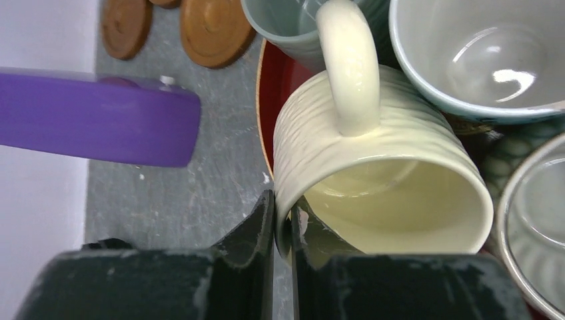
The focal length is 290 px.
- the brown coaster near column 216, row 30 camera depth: 297 mm
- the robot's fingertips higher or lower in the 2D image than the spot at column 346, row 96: Lower
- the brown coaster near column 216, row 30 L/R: Left
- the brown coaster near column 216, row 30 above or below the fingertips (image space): Above
